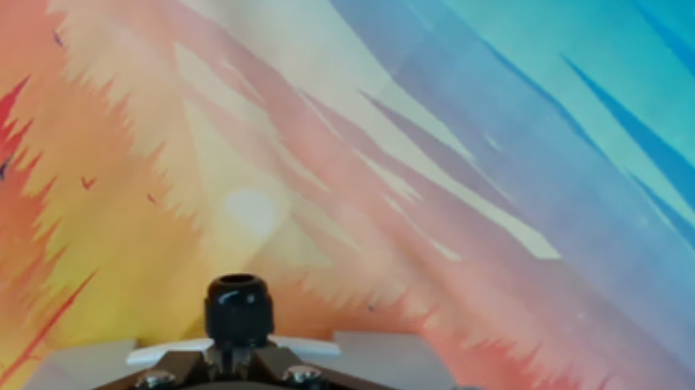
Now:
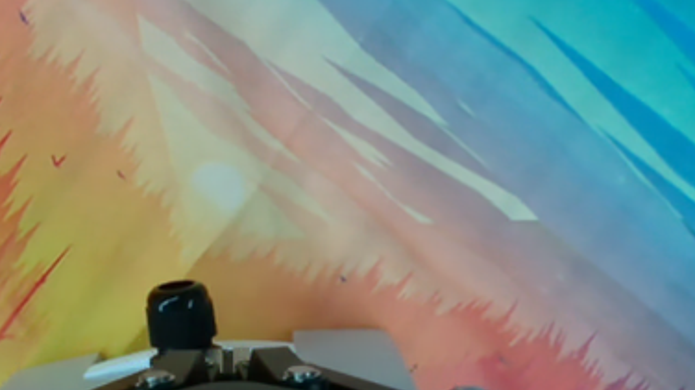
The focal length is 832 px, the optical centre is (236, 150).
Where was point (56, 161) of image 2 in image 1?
[86, 183]
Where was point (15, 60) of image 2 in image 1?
[48, 82]
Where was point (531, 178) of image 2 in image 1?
[558, 217]
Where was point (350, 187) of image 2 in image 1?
[378, 220]
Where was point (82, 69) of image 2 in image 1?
[115, 93]
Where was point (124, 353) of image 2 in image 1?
hidden
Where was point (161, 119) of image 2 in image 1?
[193, 146]
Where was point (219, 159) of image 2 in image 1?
[248, 188]
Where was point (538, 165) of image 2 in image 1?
[566, 204]
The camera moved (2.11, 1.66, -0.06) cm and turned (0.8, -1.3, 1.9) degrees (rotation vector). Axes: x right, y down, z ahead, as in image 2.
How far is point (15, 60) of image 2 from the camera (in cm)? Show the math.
Same point in image 1: (48, 82)
Lens distortion: small
With the camera's turn undone = (48, 82) rotated by (-0.8, 1.3, -1.9) degrees = (66, 100)
Disparity in x = 66 − 15 = 51 px
Pixels from centre = 66 − 236 = -170 px
Depth = (focal length × move right − pixels from centre × move ahead) / disparity = (832 × 2.11 − (-170) × (-0.06)) / 51 = (1755.52 − 10.2) / 51 = 1745.32 / 51 = 34.2 cm
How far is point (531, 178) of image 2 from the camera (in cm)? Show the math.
Same point in image 1: (558, 217)
Lens distortion: small
With the camera's turn undone = (558, 217) rotated by (-0.8, 1.3, -1.9) degrees = (583, 218)
Disparity in x = 583 − 531 = 52 px
Pixels from centre = 583 − 236 = 347 px
Depth = (focal length × move right − pixels from centre × move ahead) / disparity = (832 × 2.11 − 347 × (-0.06)) / 52 = (1755.52 − (-20.82)) / 52 = 1776.34 / 52 = 34.2 cm
